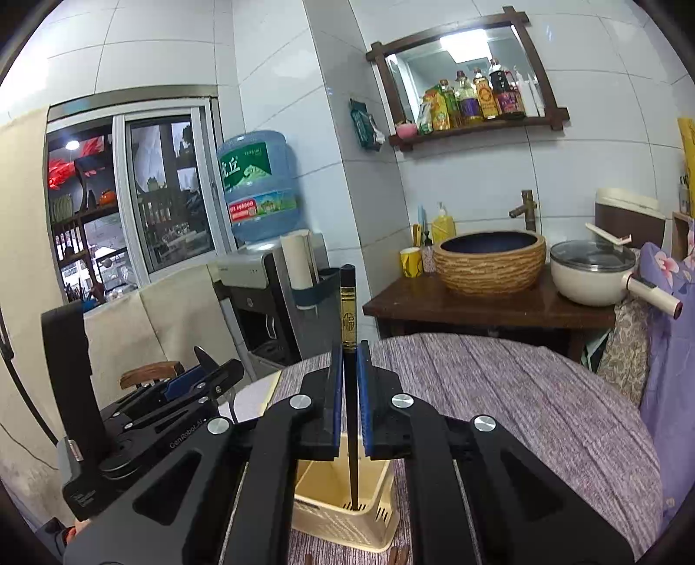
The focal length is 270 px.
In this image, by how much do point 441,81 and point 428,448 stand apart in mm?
1134

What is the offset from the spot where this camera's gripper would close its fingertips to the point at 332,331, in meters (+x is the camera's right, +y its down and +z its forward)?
(-0.063, 0.159, 0.888)

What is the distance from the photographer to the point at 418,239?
108.5cm

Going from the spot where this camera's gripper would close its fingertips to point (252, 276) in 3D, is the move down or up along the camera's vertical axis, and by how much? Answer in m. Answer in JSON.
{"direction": "up", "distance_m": 0.050}

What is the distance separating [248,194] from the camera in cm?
78.6

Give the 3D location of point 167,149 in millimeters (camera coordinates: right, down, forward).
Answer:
(-746, -543, 821)

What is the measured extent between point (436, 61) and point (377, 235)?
0.817 meters

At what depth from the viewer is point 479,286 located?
2.170 feet

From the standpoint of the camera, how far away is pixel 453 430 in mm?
65

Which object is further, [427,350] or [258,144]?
[258,144]

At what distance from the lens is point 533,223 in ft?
2.527

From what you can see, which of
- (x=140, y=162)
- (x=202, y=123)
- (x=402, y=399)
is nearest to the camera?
(x=402, y=399)

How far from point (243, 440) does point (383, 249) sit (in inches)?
37.70

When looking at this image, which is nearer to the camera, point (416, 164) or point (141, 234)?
point (141, 234)

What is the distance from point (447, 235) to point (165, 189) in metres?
1.162

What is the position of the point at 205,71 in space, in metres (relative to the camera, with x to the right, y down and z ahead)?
(-0.649, -0.951, 0.798)

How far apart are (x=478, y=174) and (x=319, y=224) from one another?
655 millimetres

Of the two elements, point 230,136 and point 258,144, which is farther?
point 230,136

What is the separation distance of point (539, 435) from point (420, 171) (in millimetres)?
1046

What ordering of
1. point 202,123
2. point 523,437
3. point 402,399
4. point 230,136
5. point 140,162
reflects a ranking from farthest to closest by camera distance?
point 230,136 → point 202,123 → point 140,162 → point 523,437 → point 402,399

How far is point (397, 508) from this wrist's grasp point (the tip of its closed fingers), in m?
0.255

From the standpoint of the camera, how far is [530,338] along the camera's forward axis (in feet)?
1.991

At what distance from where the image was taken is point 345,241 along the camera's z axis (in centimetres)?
91.2

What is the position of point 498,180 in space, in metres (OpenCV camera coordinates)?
(0.582, -0.390, 0.863)

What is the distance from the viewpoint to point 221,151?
765 mm

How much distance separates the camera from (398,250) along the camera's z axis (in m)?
1.071

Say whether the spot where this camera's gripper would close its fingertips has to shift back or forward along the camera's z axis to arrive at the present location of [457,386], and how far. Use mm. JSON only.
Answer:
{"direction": "forward", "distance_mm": 282}
